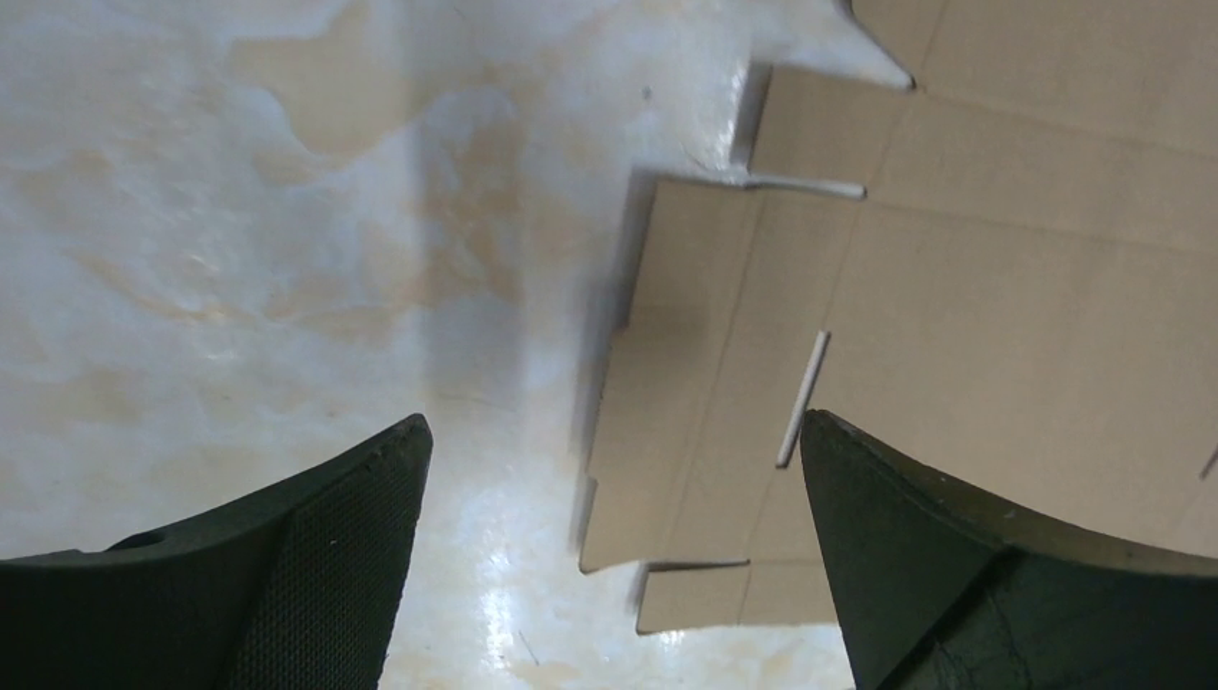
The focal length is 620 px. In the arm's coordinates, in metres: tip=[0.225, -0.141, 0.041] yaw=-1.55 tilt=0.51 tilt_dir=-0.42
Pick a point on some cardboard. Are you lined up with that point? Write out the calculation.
Cardboard: at (1009, 283)
Where the gripper would land: (594, 371)
Gap right in the picture ≈ 0.133 m
Gap up in the picture ≈ 0.018 m
Picture right, in the arm's axes = (cos(yaw), sin(yaw)) = (cos(-1.55), sin(-1.55)) = (0.021, -1.000)
Picture up, in the arm's axes = (-sin(yaw), cos(yaw)) = (1.000, 0.021)
Move = gap right × picture right + gap up × picture up = 0.133 × (0.021, -1.000) + 0.018 × (1.000, 0.021) = (0.021, -0.133) m
New position = tip + move = (0.225, -0.141) + (0.021, -0.133) = (0.246, -0.274) m
Distance to move = √(0.021² + (-0.133)²) = 0.135 m
Lined up (within 0.02 m)? 0.135 ≥ 0.02, so no
